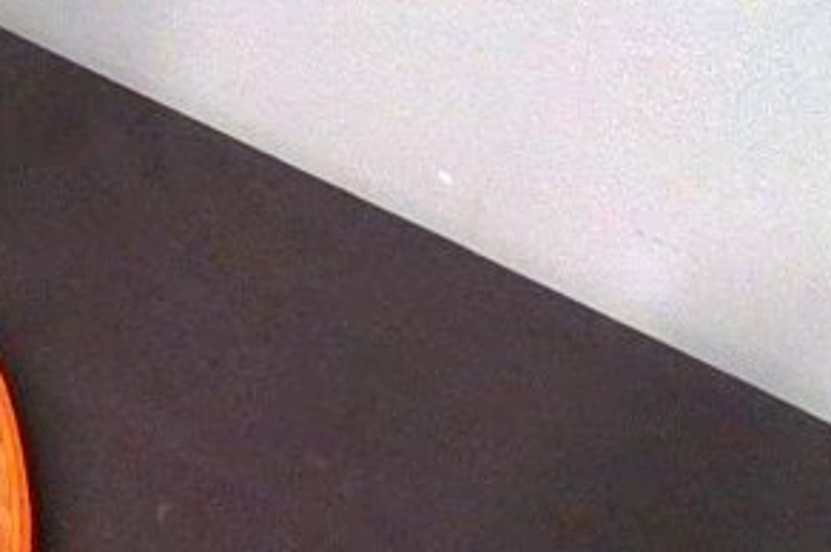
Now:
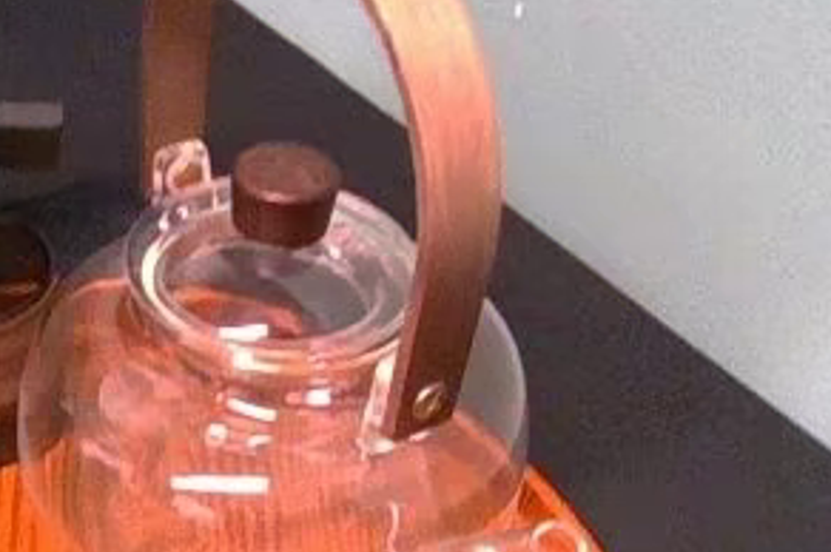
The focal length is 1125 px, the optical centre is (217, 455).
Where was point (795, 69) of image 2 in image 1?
out of view
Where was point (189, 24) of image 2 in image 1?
out of view
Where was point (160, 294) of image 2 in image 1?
out of view
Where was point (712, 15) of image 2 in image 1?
out of view
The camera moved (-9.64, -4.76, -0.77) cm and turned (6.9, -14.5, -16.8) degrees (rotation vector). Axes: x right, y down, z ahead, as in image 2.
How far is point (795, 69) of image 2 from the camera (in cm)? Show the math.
Match in image 1: out of view, so can't triangulate
Depth by eye ≈ 36.7 cm
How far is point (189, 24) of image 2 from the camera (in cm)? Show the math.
Match in image 1: out of view, so can't triangulate
Depth by eye ≈ 29.3 cm
